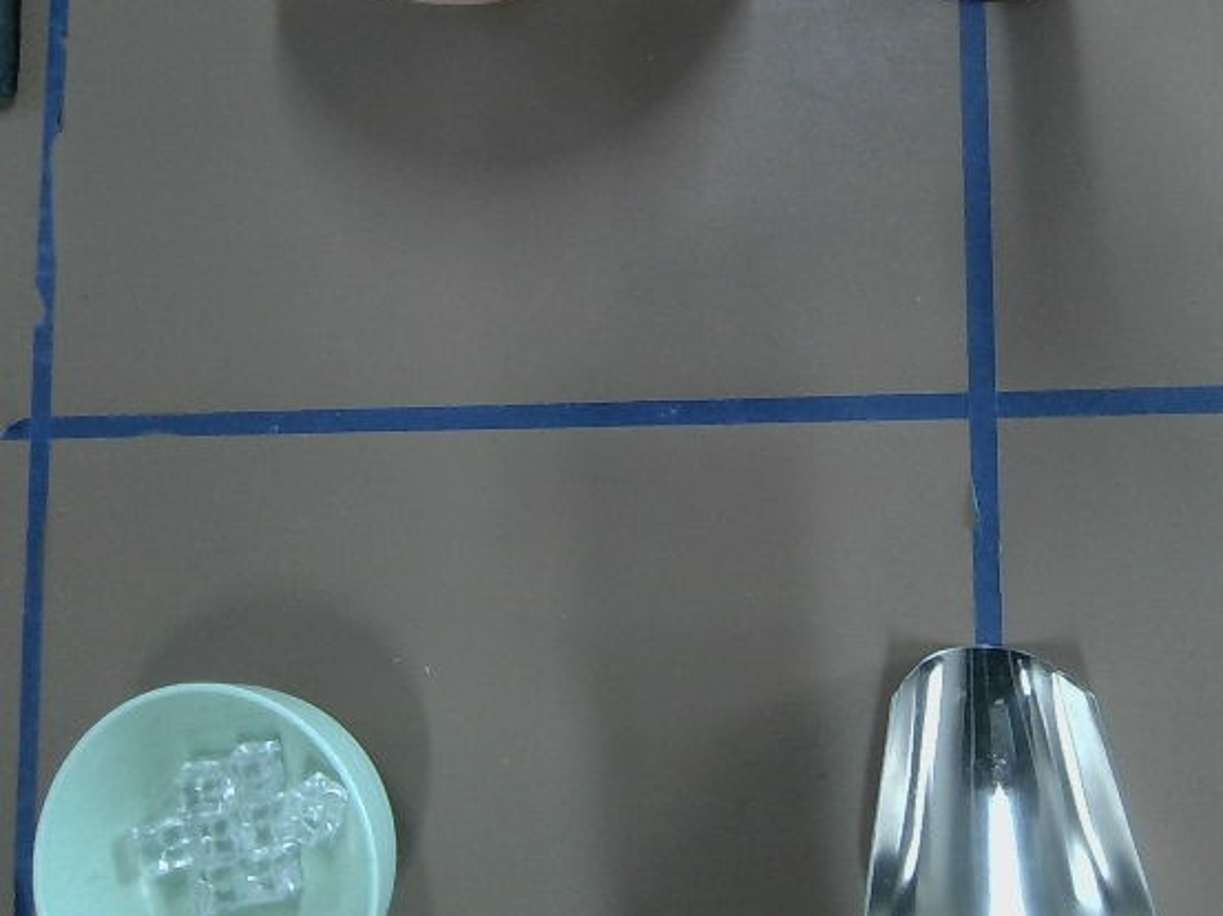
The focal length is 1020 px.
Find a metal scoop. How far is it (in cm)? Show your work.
Location: (1005, 848)
Edge pixels: (879, 796), (1120, 796)
Size in the image = 1120 - 879 = 241 px
Real size: about 8.2 cm
Depth = focal length * real size / size in the image = 1020 * 8.2 / 241 = 34.7 cm
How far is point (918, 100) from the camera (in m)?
0.399
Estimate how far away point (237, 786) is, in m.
0.409
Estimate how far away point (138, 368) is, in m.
0.443
